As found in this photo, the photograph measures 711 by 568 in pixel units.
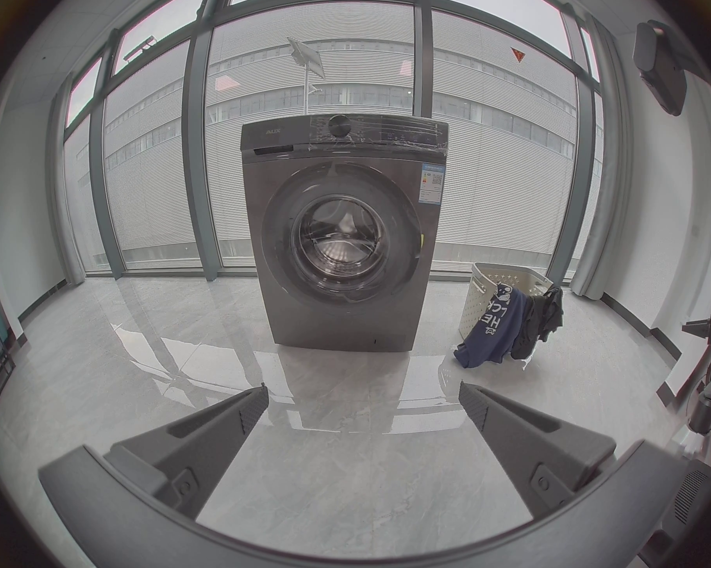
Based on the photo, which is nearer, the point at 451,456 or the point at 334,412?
the point at 451,456

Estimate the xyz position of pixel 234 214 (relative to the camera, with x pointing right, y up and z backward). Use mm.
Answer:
(-877, 506, -1304)

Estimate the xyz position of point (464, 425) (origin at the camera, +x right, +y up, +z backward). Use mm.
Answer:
(353, -461, -524)

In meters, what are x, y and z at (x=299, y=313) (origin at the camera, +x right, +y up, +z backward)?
(-0.211, -0.108, -0.742)

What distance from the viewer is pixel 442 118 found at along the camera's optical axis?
3.311 feet

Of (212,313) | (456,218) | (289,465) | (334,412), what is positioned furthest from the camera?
(456,218)

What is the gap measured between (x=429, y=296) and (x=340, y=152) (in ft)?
3.353

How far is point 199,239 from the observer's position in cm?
123.9

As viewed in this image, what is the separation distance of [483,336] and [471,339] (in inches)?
2.00

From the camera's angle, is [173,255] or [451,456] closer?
[451,456]

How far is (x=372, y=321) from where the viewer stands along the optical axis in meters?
0.744

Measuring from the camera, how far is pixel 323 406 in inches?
24.02

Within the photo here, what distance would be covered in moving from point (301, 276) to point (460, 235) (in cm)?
122.5

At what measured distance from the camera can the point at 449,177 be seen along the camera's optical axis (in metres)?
1.191

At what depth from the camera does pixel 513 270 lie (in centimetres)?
84.2

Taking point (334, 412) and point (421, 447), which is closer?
point (421, 447)

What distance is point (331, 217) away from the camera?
0.594 meters

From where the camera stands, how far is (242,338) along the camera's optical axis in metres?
0.880

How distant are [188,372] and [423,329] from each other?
1098 mm

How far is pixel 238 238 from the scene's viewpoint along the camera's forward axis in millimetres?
1390

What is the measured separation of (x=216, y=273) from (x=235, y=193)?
64.5cm

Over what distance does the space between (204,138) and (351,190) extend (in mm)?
1387

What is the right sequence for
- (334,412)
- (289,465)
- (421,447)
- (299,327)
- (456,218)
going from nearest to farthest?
(289,465) < (421,447) < (334,412) < (299,327) < (456,218)
